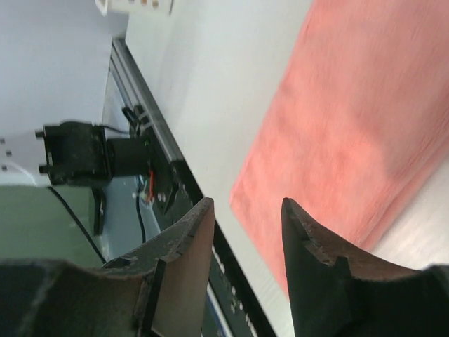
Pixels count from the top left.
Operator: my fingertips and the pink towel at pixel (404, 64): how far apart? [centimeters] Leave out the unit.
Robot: 10.9
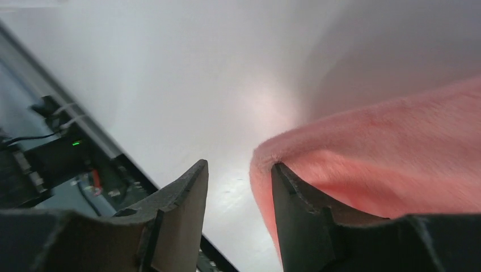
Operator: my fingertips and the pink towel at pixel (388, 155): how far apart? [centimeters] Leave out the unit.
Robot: 9.1
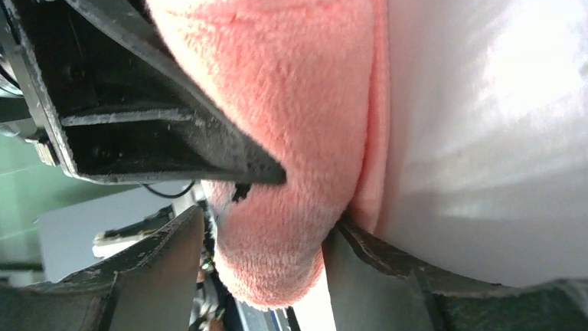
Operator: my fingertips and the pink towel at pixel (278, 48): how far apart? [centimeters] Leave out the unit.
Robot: 8.4
